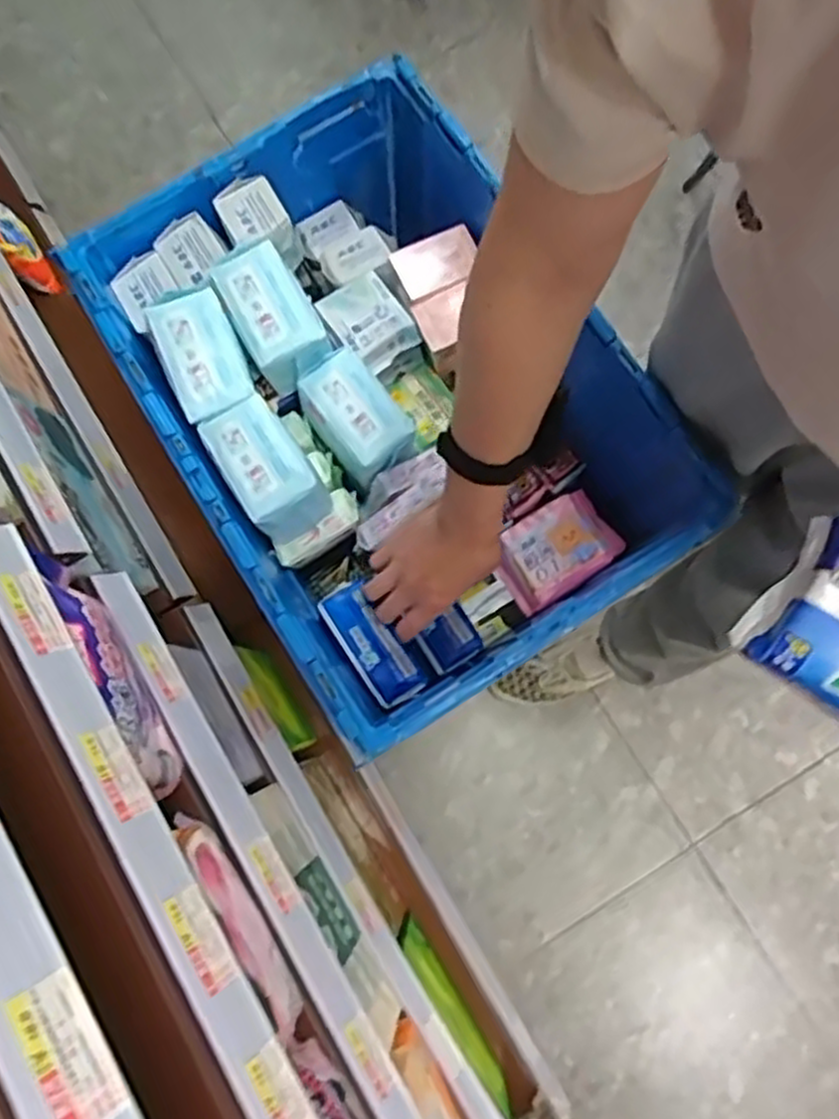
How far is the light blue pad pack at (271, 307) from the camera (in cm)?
77.2
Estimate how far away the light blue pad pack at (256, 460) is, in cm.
75.5
